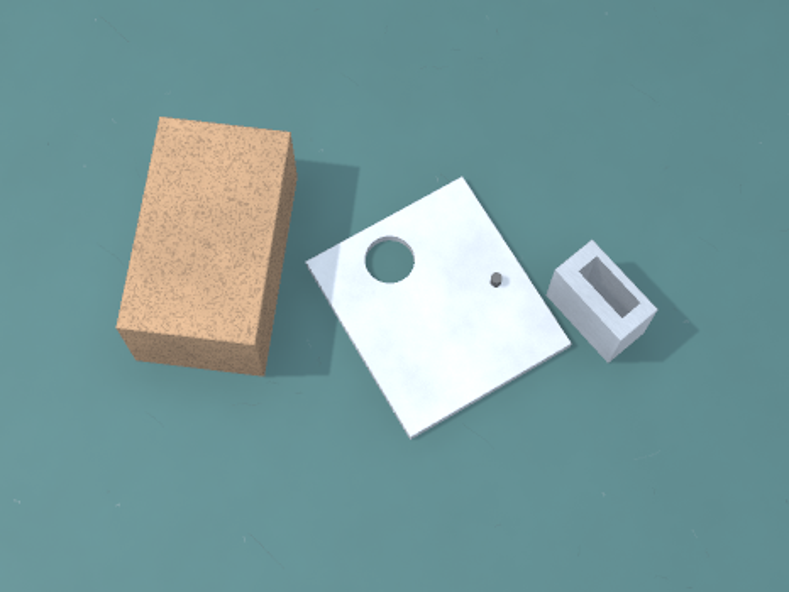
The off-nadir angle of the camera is 18°.
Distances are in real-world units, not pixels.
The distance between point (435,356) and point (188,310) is 18 cm.
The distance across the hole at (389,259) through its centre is 4 cm.
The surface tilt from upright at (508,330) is 90°.
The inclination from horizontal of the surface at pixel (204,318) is 0°.
